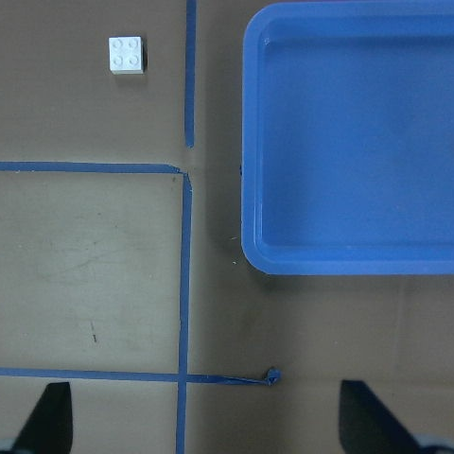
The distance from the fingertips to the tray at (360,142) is 37.9 centimetres.
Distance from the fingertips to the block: 37.6 centimetres.
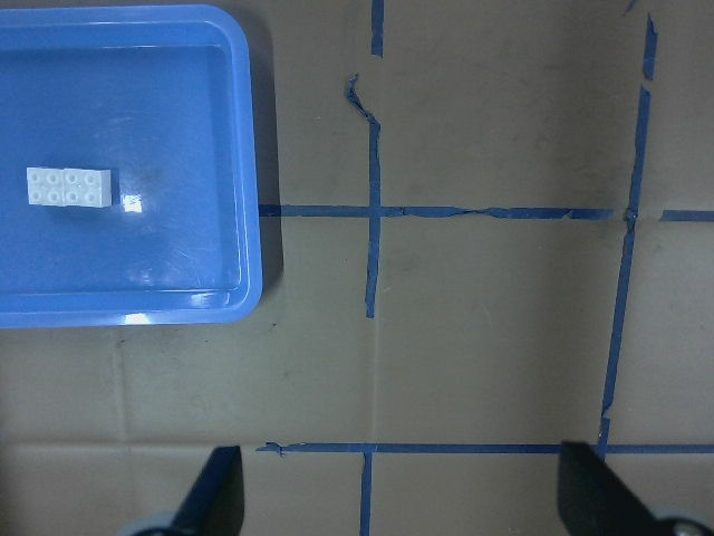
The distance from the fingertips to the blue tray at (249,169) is 32.6 centimetres.
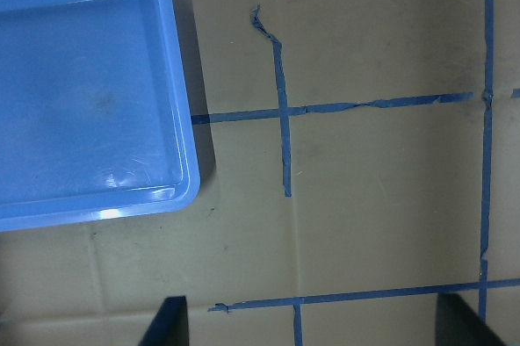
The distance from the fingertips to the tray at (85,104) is 40.1 centimetres.
